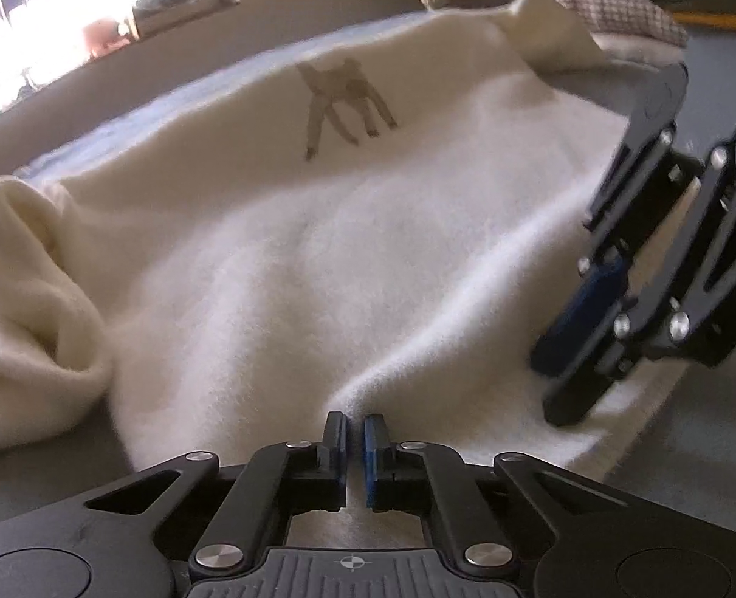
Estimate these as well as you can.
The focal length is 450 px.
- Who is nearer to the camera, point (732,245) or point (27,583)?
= point (27,583)
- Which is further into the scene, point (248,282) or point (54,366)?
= point (248,282)
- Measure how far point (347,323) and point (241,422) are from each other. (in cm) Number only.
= 6.8
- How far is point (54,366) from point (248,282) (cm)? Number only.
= 10.7
